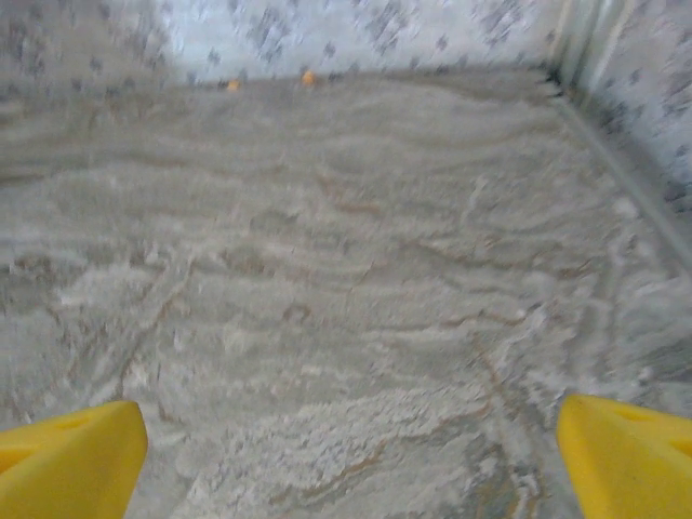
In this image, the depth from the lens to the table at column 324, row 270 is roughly 0.26 m.
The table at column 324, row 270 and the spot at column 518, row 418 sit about 0.13 m from each other.
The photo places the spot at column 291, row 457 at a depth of 0.19 m.
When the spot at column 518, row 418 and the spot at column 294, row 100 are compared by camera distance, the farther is the spot at column 294, row 100.
